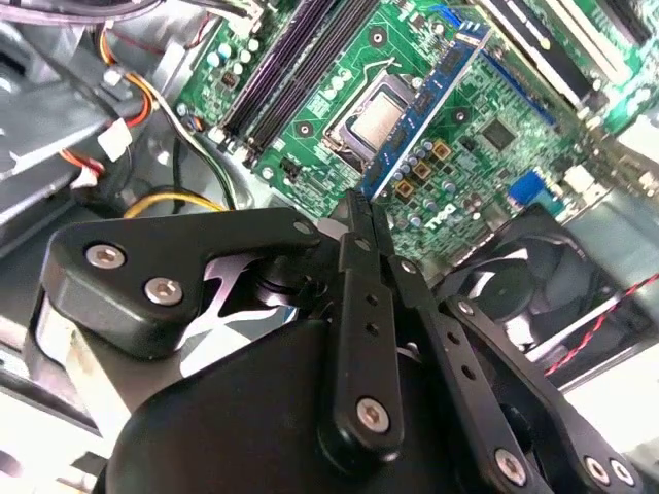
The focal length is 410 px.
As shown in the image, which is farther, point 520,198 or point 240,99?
point 520,198

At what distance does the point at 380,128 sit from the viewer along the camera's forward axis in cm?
27.6

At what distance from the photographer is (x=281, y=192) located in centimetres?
31.1

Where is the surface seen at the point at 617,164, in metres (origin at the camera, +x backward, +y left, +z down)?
(-0.227, -0.162, -0.045)

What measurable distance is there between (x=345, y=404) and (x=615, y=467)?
64mm

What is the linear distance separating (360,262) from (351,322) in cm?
3.3

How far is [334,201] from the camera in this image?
312 mm

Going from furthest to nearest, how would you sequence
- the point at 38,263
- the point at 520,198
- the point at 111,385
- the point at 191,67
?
the point at 520,198 → the point at 191,67 → the point at 38,263 → the point at 111,385

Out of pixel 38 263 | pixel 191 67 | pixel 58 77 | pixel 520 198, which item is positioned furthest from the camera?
pixel 520 198

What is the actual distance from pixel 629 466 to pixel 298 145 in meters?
0.251

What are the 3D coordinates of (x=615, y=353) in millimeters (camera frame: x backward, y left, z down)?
(-178, -127, 48)

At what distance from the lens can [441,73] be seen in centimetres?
17.6

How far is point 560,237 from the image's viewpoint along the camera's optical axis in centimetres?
22.1

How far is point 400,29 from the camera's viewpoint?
24.9 centimetres

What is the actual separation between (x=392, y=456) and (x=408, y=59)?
25.0 centimetres

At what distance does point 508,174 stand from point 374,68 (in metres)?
0.122

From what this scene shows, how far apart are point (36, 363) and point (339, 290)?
0.066m

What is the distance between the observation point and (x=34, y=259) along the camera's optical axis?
0.247 meters

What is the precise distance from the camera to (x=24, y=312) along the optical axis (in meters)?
0.231

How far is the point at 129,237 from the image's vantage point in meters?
0.082

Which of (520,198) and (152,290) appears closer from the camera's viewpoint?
(152,290)

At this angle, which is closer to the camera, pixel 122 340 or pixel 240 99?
pixel 122 340

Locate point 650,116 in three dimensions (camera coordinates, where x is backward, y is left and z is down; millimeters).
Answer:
(-262, -209, -82)
